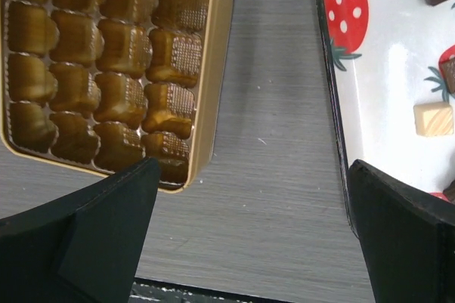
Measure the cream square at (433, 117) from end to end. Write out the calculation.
Actual size ≈ 2.7 cm
Opposite edges: (432, 103), (435, 135)
Size in pixels = √((435 - 432)² + (135 - 103)²) = 32 px
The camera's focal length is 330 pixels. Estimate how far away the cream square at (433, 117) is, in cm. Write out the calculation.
Depth = focal length × actual size / size in pixels = 330 × 2.7 / 32 = 27.8 cm
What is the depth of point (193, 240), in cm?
35.0
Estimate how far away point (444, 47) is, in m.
0.264
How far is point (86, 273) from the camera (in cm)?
8.8
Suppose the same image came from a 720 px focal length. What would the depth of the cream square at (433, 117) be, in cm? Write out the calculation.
Depth = focal length × actual size / size in pixels = 720 × 2.7 / 32 = 60.8 cm
